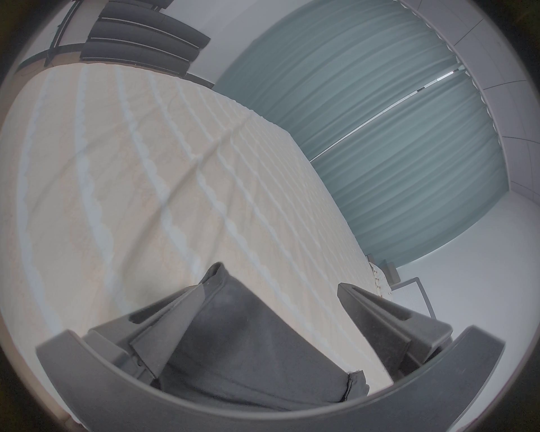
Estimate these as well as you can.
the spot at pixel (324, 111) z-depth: 118.5 cm.
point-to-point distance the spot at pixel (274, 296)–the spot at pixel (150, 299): 15.9 cm.
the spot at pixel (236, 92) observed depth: 144.4 cm.
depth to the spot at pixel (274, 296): 19.8 cm.
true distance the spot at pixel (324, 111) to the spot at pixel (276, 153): 114.5 cm.
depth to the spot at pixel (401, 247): 133.0 cm.
